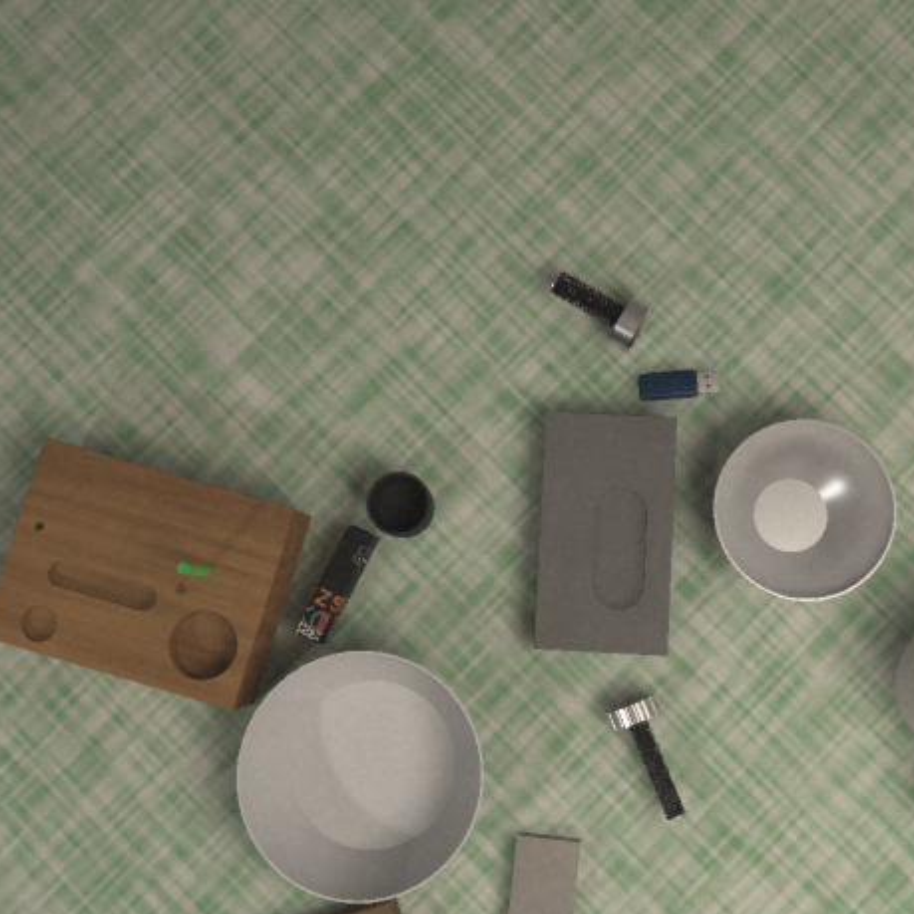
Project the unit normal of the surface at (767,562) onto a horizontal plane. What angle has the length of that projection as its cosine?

51°

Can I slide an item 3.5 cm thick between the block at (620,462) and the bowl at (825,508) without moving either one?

No

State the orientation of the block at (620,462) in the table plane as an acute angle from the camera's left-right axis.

87°

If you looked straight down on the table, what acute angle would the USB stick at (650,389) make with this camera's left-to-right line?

5°

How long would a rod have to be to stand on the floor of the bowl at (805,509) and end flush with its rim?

3.9 cm

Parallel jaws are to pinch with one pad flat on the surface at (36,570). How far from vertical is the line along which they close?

0°

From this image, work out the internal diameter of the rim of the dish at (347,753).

12.5 cm

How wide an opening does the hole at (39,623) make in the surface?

1.9 cm

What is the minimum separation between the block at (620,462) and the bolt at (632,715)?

2.1 cm

